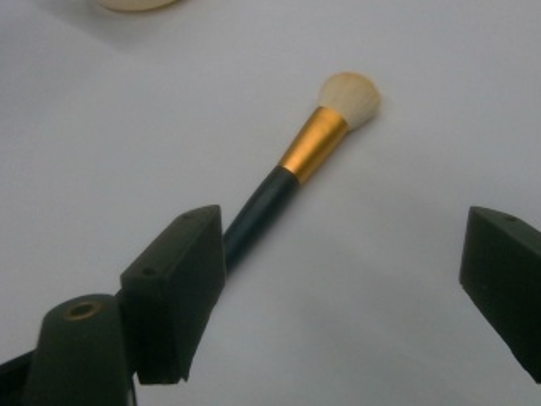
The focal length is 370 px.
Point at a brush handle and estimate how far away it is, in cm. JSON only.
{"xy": [273, 195], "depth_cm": 18.6}
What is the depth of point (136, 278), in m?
0.065
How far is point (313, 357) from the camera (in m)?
0.163
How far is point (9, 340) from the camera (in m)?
0.168
